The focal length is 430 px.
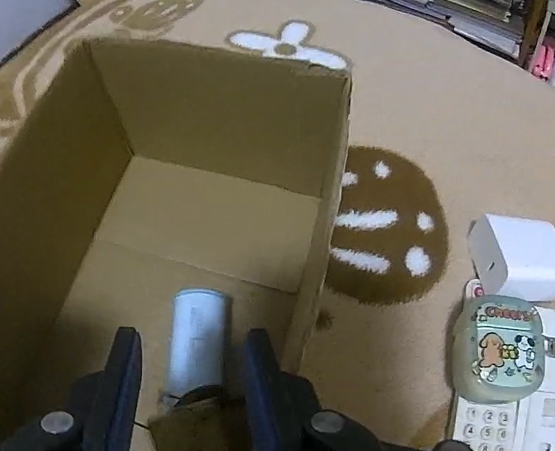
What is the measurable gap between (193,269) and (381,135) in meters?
0.167

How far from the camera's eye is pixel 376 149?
0.298 m

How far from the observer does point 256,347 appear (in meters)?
0.112

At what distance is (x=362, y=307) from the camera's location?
9.54 inches

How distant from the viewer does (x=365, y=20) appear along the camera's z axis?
1.284 feet

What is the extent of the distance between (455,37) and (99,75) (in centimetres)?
34.9

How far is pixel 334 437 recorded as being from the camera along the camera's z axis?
0.249ft

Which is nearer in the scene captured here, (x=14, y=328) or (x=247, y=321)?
(x=14, y=328)

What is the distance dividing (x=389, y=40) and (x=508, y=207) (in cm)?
19.4

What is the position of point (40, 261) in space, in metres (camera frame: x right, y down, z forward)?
(-0.125, 0.019, 0.204)

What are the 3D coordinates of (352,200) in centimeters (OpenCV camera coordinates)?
(4.9, -1.6, 27.6)

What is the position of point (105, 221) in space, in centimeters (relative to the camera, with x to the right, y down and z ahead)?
(-11.1, -0.3, 26.2)

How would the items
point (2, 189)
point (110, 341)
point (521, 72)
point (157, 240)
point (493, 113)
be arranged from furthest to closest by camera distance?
1. point (521, 72)
2. point (493, 113)
3. point (157, 240)
4. point (110, 341)
5. point (2, 189)

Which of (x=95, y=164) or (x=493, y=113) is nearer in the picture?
(x=95, y=164)

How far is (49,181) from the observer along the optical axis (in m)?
0.197

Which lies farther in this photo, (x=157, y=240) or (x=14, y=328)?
(x=157, y=240)

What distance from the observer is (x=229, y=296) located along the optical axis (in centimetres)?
24.2

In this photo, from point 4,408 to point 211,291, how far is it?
0.444 ft

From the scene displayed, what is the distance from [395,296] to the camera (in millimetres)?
245

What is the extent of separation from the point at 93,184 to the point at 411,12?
0.975 metres

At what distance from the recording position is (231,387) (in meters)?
0.207

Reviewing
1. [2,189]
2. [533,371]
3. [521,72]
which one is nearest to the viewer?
[2,189]

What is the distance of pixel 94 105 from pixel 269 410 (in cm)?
20.0
